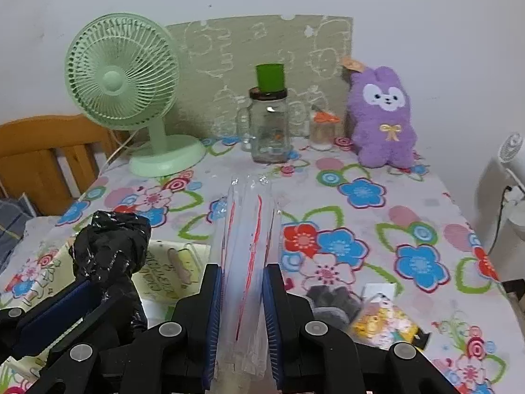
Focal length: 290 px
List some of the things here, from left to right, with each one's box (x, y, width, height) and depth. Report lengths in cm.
green desk fan: [65, 13, 141, 164], 39.5 cm
black plastic bag: [69, 211, 82, 125], 14.6 cm
small glass jar: [247, 87, 44, 77], 52.6 cm
small glass jar: [309, 110, 31, 41], 53.8 cm
purple plush toy: [347, 67, 70, 101], 48.8 cm

